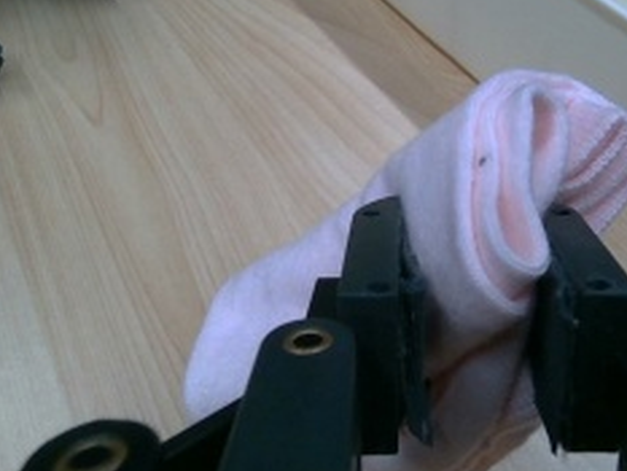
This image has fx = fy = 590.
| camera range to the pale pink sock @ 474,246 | 8.1cm. |
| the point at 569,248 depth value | 7.6cm. |
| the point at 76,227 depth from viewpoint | 23.1cm. |
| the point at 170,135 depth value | 25.7cm. |
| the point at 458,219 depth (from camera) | 8.2cm. |
